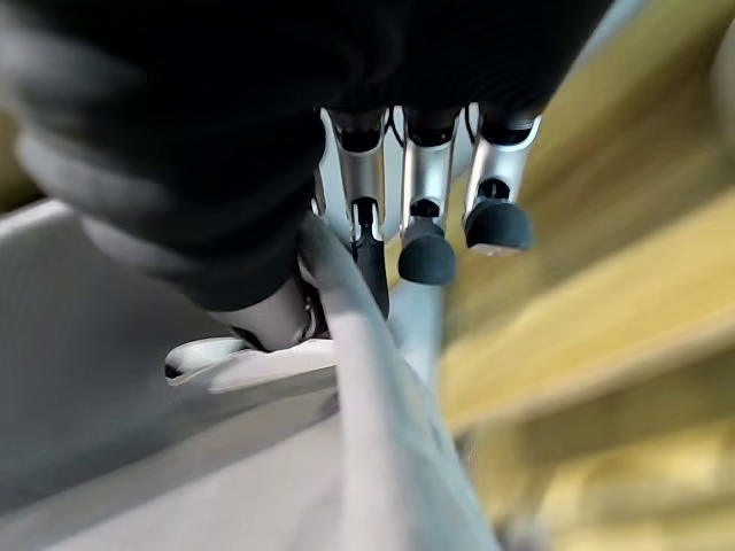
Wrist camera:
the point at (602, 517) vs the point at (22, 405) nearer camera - The point at (22, 405).
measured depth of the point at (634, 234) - 319 millimetres.
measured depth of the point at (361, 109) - 83 millimetres.
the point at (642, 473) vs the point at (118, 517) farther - The point at (642, 473).
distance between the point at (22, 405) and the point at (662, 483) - 482 millimetres.
